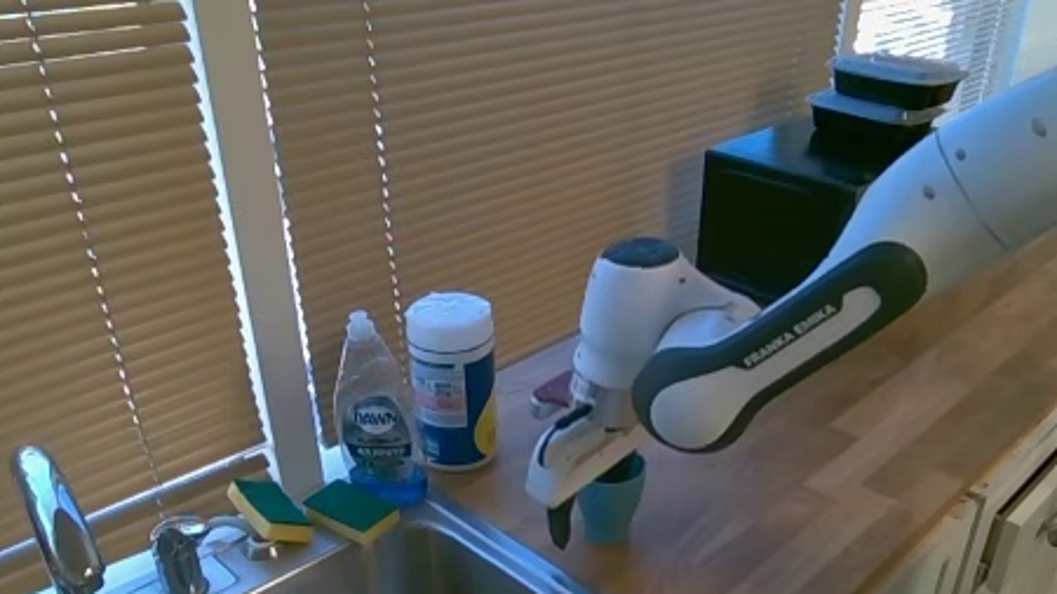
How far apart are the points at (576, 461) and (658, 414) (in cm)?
16.2
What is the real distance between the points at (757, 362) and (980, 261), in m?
0.179
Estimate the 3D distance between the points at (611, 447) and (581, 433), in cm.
6.8
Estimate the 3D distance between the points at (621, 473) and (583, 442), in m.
0.145
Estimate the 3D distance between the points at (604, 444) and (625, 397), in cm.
7.7
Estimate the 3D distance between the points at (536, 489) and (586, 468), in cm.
5.6
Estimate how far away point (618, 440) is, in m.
0.976
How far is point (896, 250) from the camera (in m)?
0.693
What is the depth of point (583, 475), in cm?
95.2
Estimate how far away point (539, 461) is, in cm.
91.7
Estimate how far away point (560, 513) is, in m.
0.990
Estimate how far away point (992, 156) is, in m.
0.663
